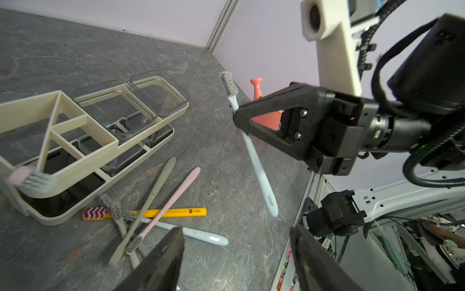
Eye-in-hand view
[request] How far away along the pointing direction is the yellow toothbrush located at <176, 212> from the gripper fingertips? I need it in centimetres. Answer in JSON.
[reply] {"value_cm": 13.7}
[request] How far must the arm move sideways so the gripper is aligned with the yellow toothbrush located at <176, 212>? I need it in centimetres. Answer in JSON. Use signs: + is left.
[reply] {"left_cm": 9.9}
